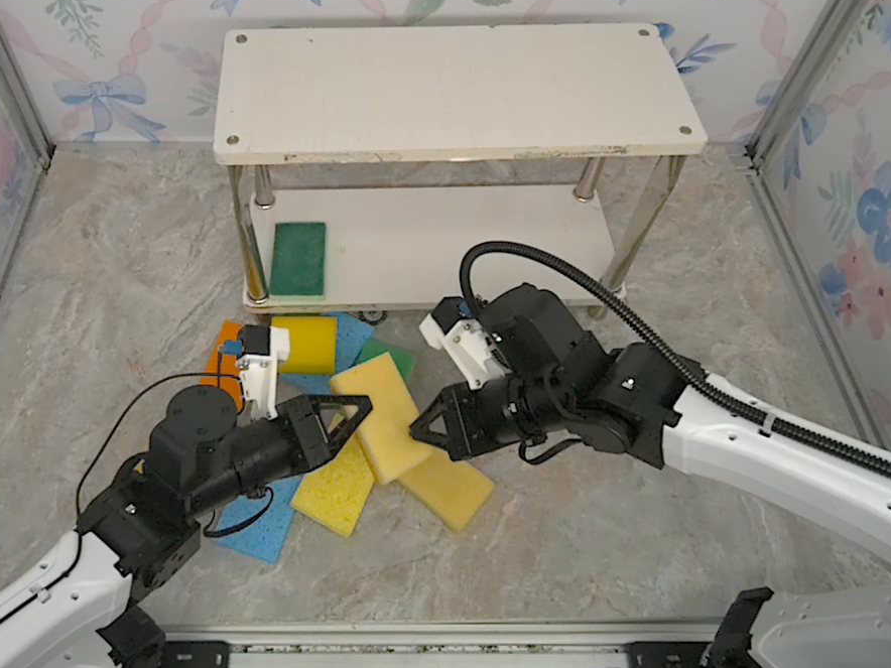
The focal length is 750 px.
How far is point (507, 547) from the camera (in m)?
0.845
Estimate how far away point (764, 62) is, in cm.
113.9
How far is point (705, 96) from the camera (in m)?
1.189
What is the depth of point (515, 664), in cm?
77.4
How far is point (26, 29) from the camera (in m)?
1.096
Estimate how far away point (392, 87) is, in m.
0.806
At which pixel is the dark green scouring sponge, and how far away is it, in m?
(298, 252), 0.997 m
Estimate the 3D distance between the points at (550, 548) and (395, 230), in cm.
43.7
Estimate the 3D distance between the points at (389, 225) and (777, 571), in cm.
60.7
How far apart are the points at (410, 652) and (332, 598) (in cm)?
9.7
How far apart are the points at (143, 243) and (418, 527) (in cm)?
56.3
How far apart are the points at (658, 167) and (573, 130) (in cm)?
12.6
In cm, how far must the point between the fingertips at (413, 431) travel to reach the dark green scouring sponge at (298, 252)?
32.1
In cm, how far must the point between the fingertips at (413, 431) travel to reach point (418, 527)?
16.5
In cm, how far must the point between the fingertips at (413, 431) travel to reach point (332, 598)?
21.5
